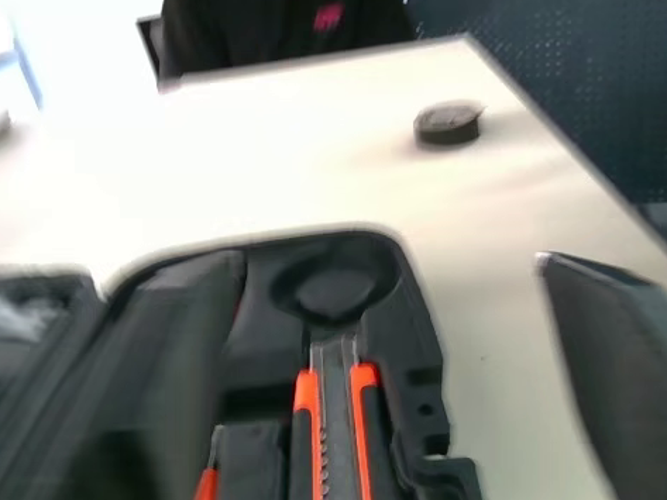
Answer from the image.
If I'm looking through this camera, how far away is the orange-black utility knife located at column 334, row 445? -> about 16.5 cm
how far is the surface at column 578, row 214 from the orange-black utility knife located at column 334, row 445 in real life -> about 20.0 cm
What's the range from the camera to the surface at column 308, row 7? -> about 95.5 cm
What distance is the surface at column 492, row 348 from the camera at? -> about 22.0 cm
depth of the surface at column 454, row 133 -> about 41.1 cm
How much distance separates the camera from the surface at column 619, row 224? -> about 28.1 cm
